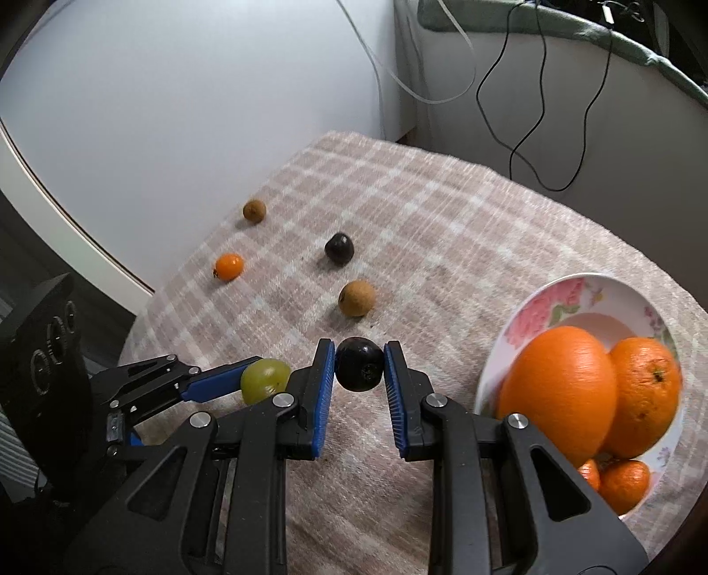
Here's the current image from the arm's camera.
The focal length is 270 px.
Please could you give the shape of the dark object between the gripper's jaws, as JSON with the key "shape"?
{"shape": "round"}
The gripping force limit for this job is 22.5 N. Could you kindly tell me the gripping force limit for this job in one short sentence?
The gripping force limit for this job is 22.5 N.
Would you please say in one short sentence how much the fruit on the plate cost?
I'm afraid the photo can't show what the fruit cost.
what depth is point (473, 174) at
252 millimeters
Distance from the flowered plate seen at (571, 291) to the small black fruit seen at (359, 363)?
145 millimeters
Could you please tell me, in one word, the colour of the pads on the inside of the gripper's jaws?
Blue
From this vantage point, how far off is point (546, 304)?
140 millimeters
